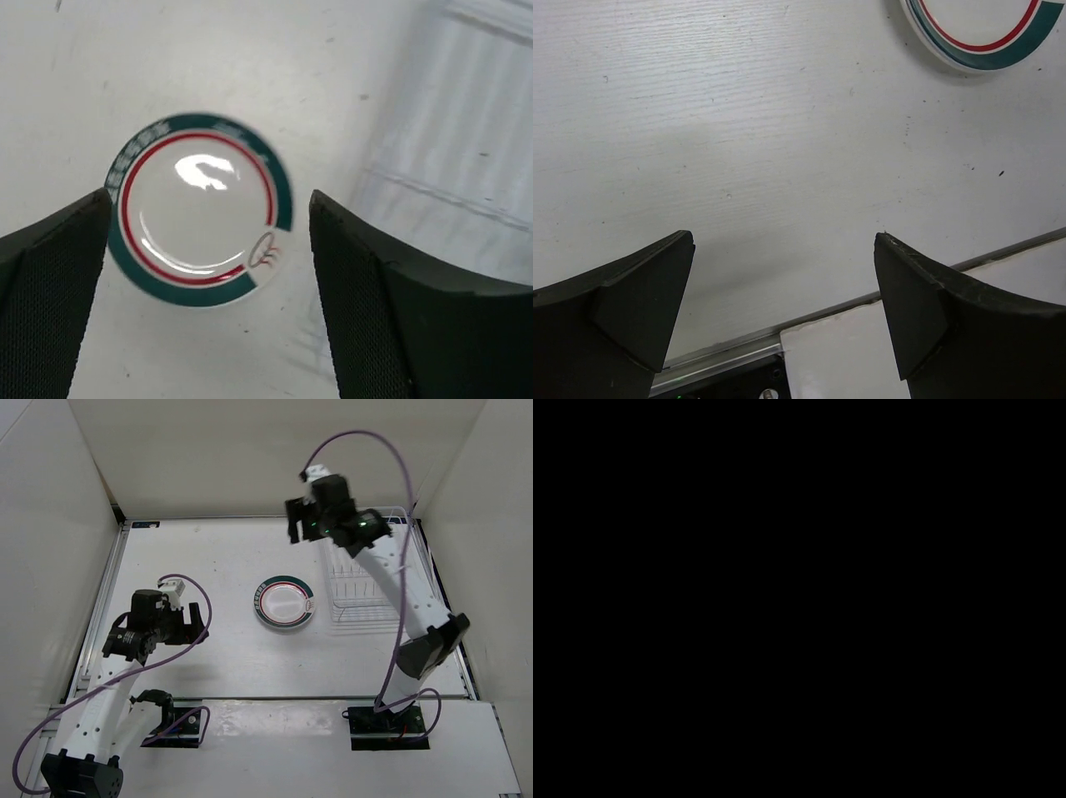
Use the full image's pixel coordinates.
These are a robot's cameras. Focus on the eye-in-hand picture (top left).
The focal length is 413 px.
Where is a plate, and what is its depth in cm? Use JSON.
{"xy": [210, 210], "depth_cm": 44.8}
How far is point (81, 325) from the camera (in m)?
0.121
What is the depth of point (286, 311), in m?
0.438
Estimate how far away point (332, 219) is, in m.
0.117
